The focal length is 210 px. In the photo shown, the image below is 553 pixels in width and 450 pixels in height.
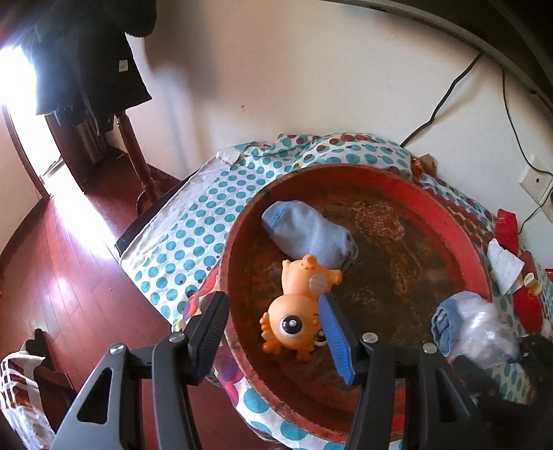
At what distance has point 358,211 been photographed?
27.0 cm

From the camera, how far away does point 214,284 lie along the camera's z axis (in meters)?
0.207

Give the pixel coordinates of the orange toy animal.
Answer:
(297,308)

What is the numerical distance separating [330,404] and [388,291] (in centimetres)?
13.1

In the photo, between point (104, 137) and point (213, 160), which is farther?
point (104, 137)

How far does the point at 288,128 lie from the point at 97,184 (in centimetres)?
174.5

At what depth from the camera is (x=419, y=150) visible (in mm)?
343

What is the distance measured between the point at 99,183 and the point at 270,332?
197.5 cm

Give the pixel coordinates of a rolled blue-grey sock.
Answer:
(308, 235)

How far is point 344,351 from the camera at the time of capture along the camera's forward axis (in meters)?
0.071

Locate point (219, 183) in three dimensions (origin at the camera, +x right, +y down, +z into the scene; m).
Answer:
(-0.140, -0.145, 0.532)

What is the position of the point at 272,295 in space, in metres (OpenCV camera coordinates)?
(0.000, 0.055, 0.201)

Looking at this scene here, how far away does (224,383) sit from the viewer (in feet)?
0.505

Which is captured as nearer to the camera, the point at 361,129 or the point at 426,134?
the point at 426,134

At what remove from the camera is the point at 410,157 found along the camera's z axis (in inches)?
13.71

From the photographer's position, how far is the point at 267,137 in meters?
0.574

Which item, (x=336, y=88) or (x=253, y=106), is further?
(x=253, y=106)

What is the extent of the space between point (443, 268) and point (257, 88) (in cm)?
57.7

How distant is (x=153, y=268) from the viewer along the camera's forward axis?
1.241ft
